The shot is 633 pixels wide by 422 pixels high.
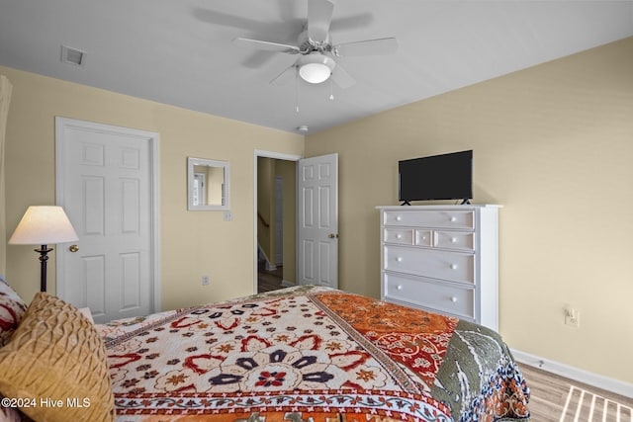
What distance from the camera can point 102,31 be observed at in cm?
205

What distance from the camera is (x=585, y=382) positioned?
2.30m

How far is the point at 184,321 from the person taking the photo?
1617 millimetres

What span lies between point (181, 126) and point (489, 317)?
3.84m

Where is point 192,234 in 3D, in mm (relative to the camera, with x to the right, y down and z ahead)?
(-1532, 293, 3688)

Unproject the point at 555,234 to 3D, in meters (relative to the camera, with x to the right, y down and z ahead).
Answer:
(1.98, 0.20, 2.47)

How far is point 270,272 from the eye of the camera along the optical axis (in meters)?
6.46

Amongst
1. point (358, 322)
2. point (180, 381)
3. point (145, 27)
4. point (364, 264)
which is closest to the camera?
point (180, 381)

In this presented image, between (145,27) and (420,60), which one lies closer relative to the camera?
(145,27)

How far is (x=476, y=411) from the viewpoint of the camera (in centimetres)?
119

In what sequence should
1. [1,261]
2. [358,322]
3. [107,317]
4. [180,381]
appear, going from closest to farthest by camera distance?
[180,381] < [358,322] < [1,261] < [107,317]

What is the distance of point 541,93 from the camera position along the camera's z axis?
2535mm

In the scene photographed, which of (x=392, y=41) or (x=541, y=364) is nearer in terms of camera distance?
(x=392, y=41)

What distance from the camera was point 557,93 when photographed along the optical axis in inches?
96.7

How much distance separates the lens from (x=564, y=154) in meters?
2.42

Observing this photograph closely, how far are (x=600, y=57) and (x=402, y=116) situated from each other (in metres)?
1.71

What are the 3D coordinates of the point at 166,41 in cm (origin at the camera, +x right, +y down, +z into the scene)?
(-109, -123, 217)

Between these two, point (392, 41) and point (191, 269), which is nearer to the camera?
point (392, 41)

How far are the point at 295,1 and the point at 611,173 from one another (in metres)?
2.55

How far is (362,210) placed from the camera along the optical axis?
399cm

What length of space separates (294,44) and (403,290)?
2.46 meters

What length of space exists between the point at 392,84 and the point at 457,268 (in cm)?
184

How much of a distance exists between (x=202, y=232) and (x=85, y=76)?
1951 millimetres
